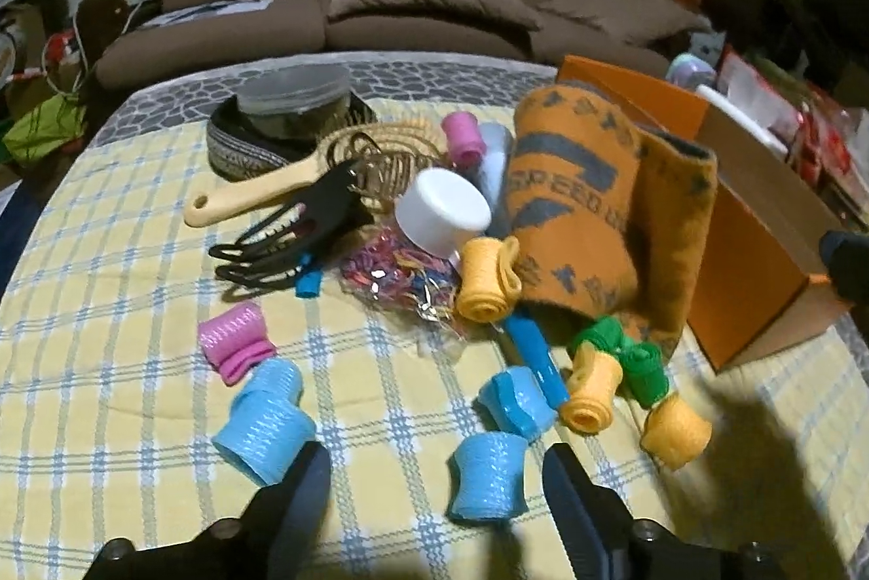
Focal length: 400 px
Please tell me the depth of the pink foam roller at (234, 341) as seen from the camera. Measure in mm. 168mm
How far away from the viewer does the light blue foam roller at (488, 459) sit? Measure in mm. 140mm
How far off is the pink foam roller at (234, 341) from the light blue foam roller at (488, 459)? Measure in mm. 122mm
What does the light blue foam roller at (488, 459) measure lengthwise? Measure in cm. 3.2cm
